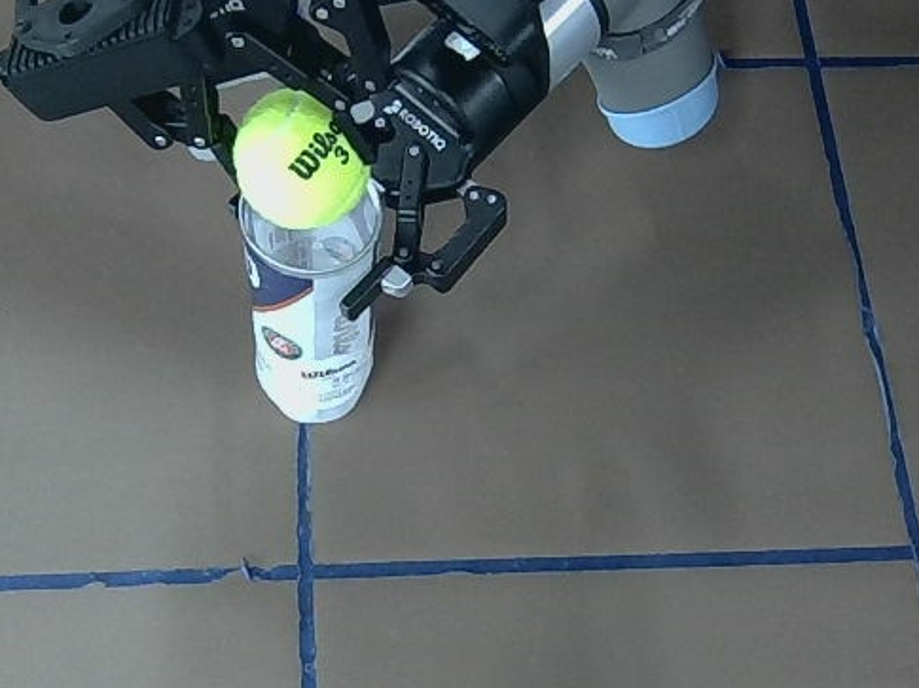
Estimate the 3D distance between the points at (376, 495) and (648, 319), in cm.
23.6
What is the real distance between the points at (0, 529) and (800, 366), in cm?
55.2
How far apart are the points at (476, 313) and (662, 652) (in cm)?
26.6
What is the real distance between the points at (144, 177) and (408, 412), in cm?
26.5
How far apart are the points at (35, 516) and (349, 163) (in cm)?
35.2
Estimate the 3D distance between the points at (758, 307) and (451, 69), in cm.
34.0
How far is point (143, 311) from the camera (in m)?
0.907
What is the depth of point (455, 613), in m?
0.828
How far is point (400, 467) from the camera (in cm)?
86.7
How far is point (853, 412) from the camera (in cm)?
89.6
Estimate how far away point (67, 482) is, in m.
0.850
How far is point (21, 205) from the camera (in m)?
0.932
